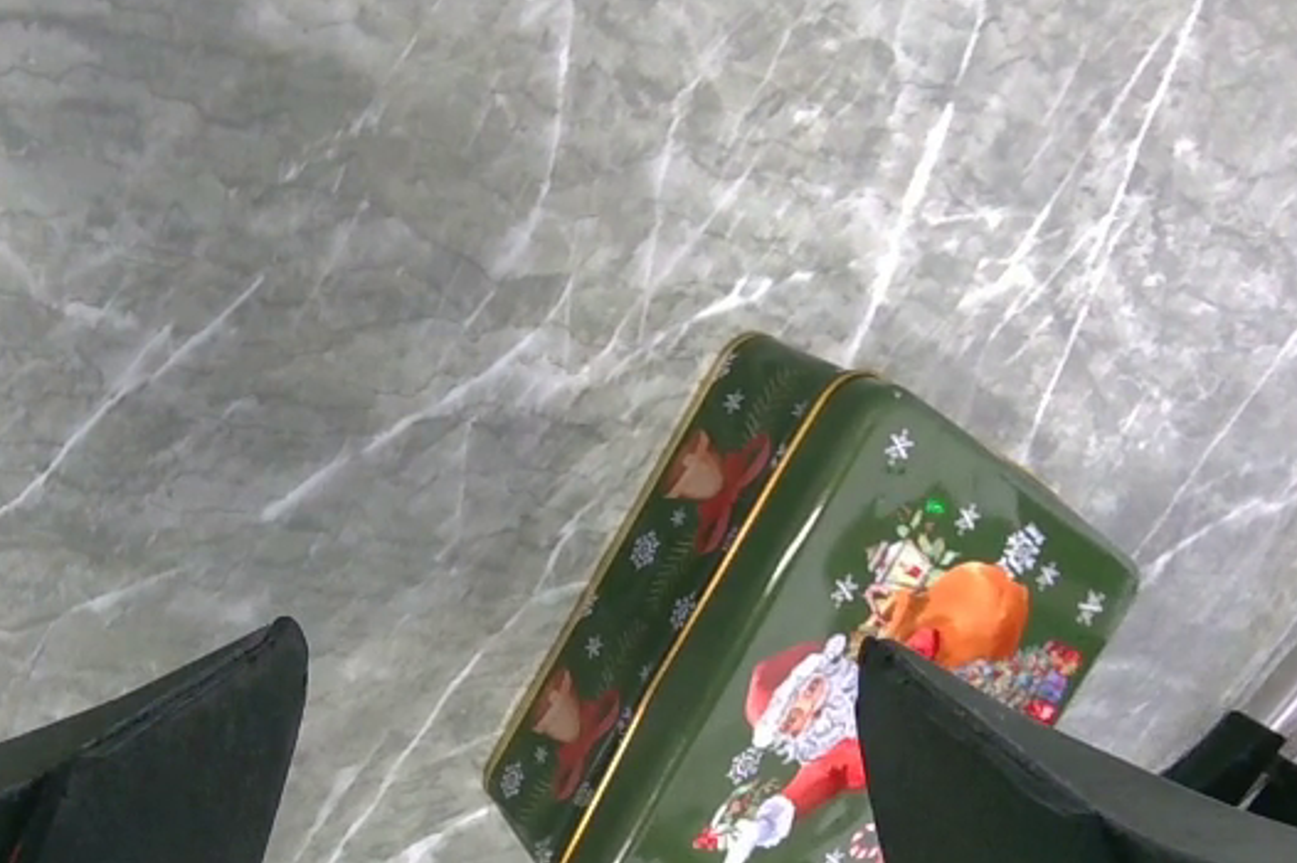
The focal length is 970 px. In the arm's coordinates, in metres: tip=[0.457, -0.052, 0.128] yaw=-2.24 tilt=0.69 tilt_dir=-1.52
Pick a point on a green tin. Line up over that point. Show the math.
Green tin: at (676, 780)
Spot straight below the gripper: (353, 439)
Offset right in the image ≈ 0.057 m
Offset up in the image ≈ -0.085 m
Image right, in the arm's axes = (cos(yaw), sin(yaw)) = (cos(-2.24), sin(-2.24)) = (-0.620, -0.784)
Image up, in the arm's axes = (-sin(yaw), cos(yaw)) = (0.784, -0.620)
Move = offset right · image right + offset up · image up = 0.057 · (-0.620, -0.784) + (-0.085) · (0.784, -0.620) = (-0.102, 0.008) m
Target = tip + move = (0.457, -0.052) + (-0.102, 0.008) = (0.355, -0.044) m
Length of the move = √((-0.102)² + 0.008²) = 0.102 m
Lined up to begin with (within 0.02 m)? 0.102 ≥ 0.02, so no
